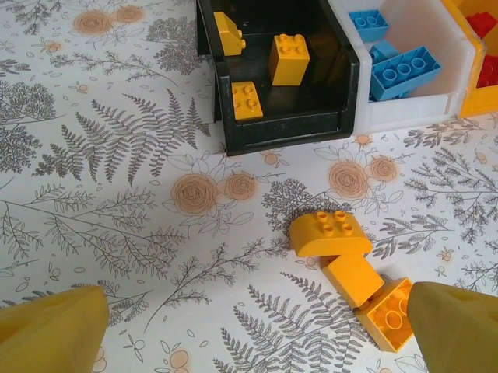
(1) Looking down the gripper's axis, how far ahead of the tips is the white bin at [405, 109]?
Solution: The white bin at [405, 109]: 22.3 centimeters.
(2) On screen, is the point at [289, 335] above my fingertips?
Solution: No.
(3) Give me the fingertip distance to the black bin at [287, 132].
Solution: It's 19.2 centimeters.
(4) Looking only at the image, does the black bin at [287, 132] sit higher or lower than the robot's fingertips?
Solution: In the image, the black bin at [287, 132] appears higher than the robot's fingertips.
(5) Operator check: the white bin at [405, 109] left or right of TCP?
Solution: Right.
